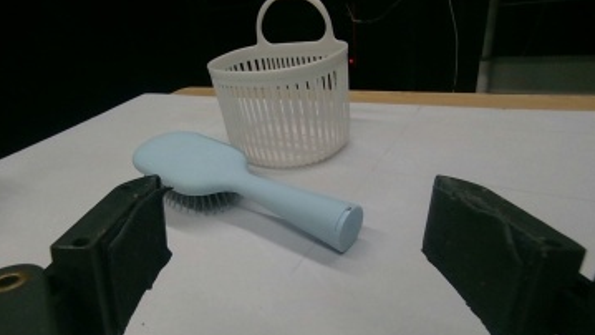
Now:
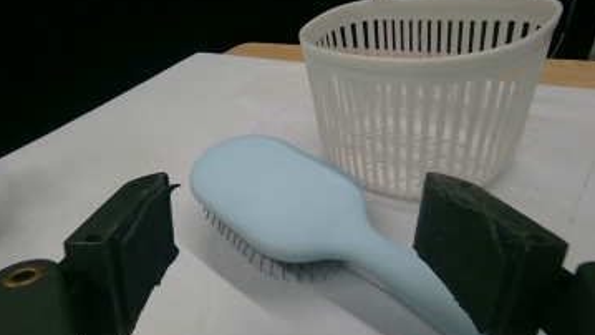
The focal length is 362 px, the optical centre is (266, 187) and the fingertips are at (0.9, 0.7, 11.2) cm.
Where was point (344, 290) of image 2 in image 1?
[237, 216]
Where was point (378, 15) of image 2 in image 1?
[263, 55]
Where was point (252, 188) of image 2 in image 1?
[174, 157]
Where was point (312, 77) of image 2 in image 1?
[218, 91]
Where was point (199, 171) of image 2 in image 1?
[140, 153]
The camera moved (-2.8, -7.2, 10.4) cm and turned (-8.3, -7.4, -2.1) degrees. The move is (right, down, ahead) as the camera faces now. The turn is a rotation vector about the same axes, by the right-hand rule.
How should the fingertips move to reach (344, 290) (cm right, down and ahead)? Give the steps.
Same point in image 1: (237, 216)
Lens distortion: small
Corrected for the turn = (237, 216) rotated by (8.3, 7.4, 2.1) degrees = (284, 163)
Parallax in y = 163 − 290 = -127 px
Pixels from centre = 163 − 187 = -24 px
Depth = (focal length × move down − pixels from centre × move ahead) / parallax = (362 × (-7.2) − (-24) × 10.4) / (-127) = (-2606.4 − (-249.6)) / (-127) = -2356.8 / (-127) = 18.6 cm
Right of the camera = (x − centre x) × depth / focal length = (344 − 266) × 18.6 / 362 = 4.0 cm
Down from the camera = (y − centre y) × depth / focal length = (290 − 187) × 18.6 / 362 = 5.3 cm
From the fingertips = (right, down, depth) − fingertips = (4.0, 5.3, 18.6) − (0.9, 0.7, 11.2) = (3.1, 4.6, 7.4) cm
Would the fingertips close on that exact spot? no
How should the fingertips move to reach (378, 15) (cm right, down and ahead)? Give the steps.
Same point in image 1: (263, 55)
Lens distortion: small
Corrected for the turn = (263, 55) rotated by (8.3, 7.4, 2.1) degrees = (318, -9)
Parallax in x = 318 − 378 = -60 px
Pixels from centre = 318 − 266 = 52 px
Depth = (focal length × move right − pixels from centre × move ahead) / parallax = (362 × (-2.8) − 52 × 10.4) / (-60) = (-1013.6 − 540.8) / (-60) = -1554.4 / (-60) = 25.9 cm
Right of the camera = (x − centre x) × depth / focal length = (378 − 266) × 25.9 / 362 = 8.0 cm
Down from the camera = (y − centre y) × depth / focal length = (15 − 187) × 25.9 / 362 = -12.3 cm
From the fingertips = (right, down, depth) − fingertips = (8.0, -12.3, 25.9) − (0.9, 0.7, 11.2) = (7.1, -13.0, 14.7) cm
Would the fingertips close on that exact spot? no
